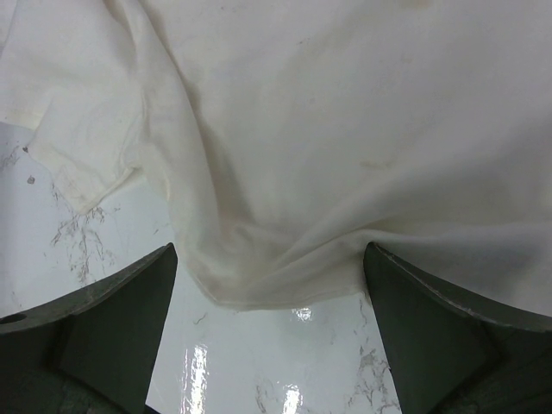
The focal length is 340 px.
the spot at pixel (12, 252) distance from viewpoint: 30 centimetres
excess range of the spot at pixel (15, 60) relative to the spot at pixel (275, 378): 3 centimetres
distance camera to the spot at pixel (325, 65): 15 centimetres
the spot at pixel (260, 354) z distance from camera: 19 centimetres
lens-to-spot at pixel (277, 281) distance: 17 centimetres
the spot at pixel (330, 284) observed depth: 16 centimetres
